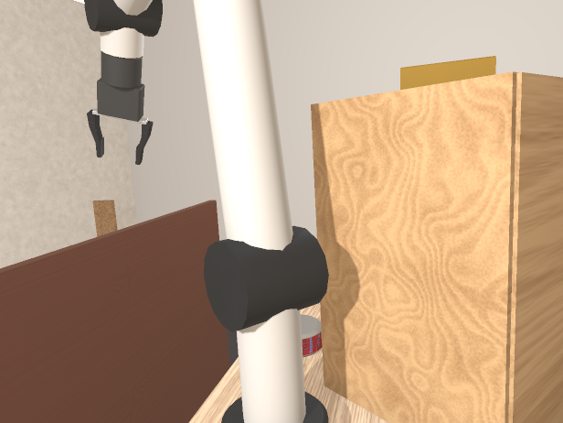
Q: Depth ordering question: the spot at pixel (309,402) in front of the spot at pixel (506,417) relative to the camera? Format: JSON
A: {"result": false}
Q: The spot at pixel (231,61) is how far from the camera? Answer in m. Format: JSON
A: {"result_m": 0.373}
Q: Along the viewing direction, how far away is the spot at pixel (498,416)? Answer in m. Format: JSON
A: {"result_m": 0.369}
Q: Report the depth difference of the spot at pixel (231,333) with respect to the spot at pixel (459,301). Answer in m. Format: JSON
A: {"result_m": 2.185}
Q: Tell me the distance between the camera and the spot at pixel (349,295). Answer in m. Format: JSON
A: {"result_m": 0.487}
